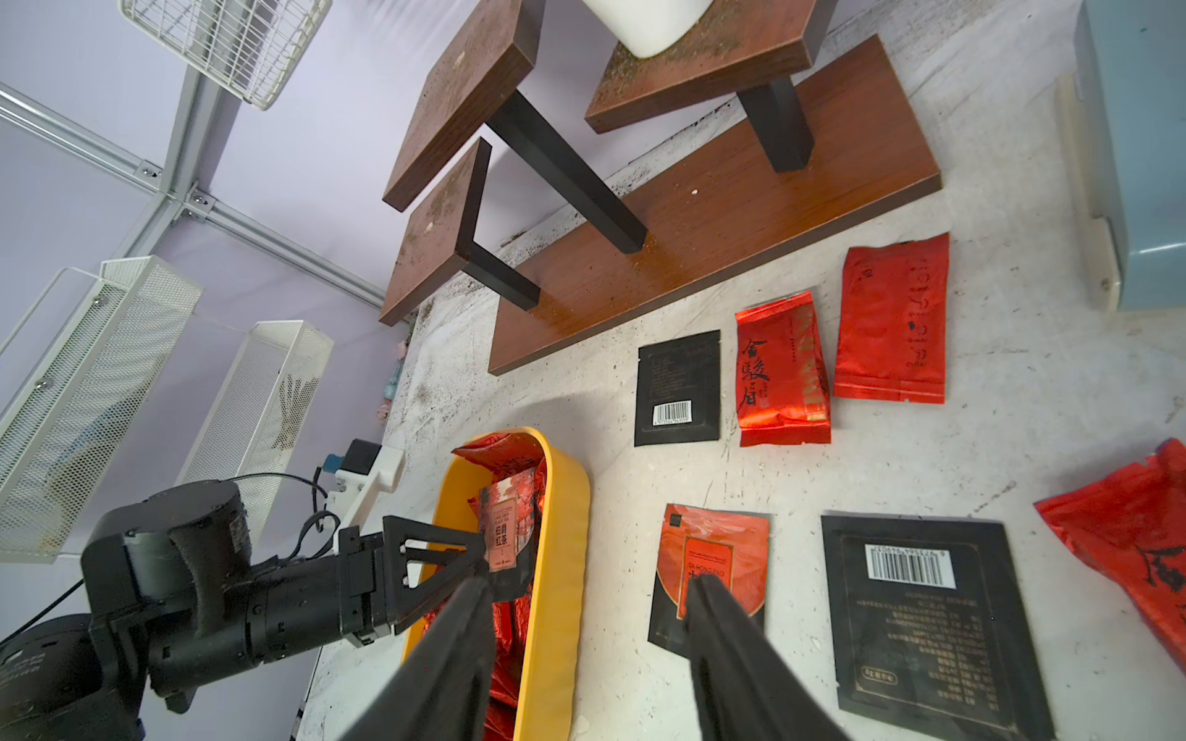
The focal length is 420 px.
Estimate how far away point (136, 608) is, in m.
0.237
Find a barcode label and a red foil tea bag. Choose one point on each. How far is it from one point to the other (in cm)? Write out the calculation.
Barcode label: pixel (920, 567), depth ≈ 21.2 cm
Red foil tea bag: pixel (784, 405), depth ≈ 26.9 cm
Gap across the image ≈ 8.3 cm
Depth gap = 26.9 - 21.2 = 5.7 cm
Straight-line distance = sqrt(gap across the image^2 + depth gap^2) = sqrt(8.3^2 + 5.7^2) = 10.1 cm
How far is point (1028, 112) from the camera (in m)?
0.255
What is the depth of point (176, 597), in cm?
24.5
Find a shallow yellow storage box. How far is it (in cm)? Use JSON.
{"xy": [558, 590], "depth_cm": 30.8}
